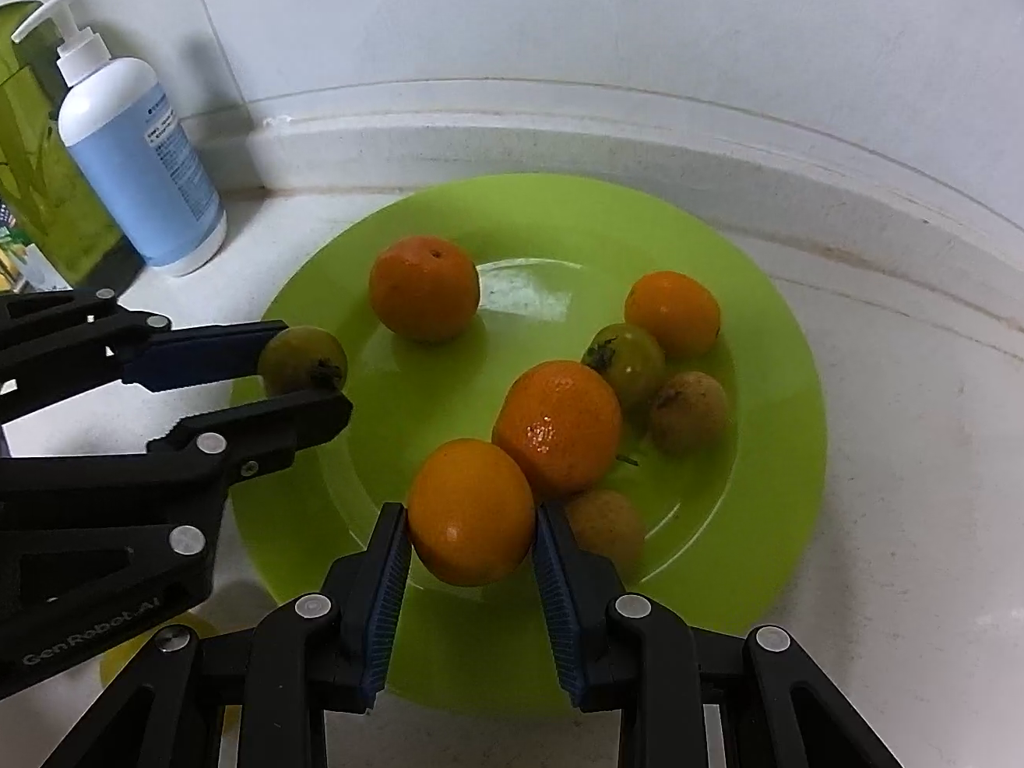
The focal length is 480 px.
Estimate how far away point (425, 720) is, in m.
0.122
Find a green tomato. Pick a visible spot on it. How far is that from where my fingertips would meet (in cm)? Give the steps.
Where the fingertips would meet: at (474, 517), depth ≈ 12.9 cm
Green tomato: at (626, 354), depth ≈ 14.4 cm
Forward = object depth - fingertip depth = 14.4 - 12.9 = 1.5 cm
Right of the fingertips ≈ 4.7 cm
Down from the fingertips ≈ -4.6 cm
Distance = sqrt(forward^2 + right^2 + down^2) = sqrt(1.5^2 + 4.7^2 + (-4.6)^2) = 6.7 cm
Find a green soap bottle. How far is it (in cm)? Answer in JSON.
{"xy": [94, 252], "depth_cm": 21.9}
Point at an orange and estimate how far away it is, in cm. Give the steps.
Pixel: (470, 498)
Edge pixels: (470, 438), (470, 585)
Span in the image = 585 - 438 = 147 px
Real span ≈ 3.6 cm
Depth = focal length * real span / span in the image = 480 * 3.6 / 147 = 11.8 cm
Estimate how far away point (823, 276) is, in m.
0.190
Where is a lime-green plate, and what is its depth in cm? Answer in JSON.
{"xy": [561, 249], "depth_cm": 20.1}
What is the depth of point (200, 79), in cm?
21.6
